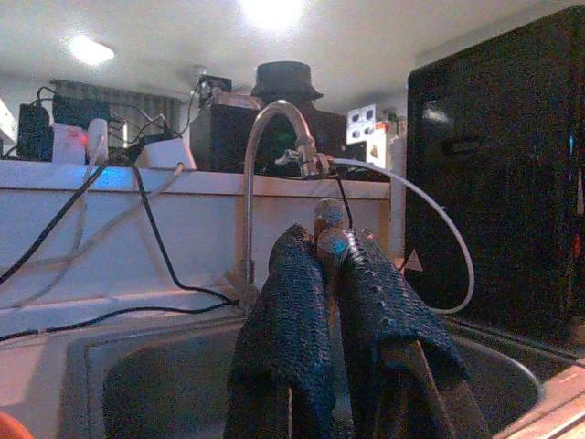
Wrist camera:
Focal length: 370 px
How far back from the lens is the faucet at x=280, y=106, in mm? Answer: 516 mm
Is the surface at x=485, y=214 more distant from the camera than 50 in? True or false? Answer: False
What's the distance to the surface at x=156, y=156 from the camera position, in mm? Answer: 551 mm
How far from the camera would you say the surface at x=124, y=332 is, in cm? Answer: 51.2 cm
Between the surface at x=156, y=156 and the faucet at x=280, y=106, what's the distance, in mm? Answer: 202 mm
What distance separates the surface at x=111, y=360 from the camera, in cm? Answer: 44.1 cm
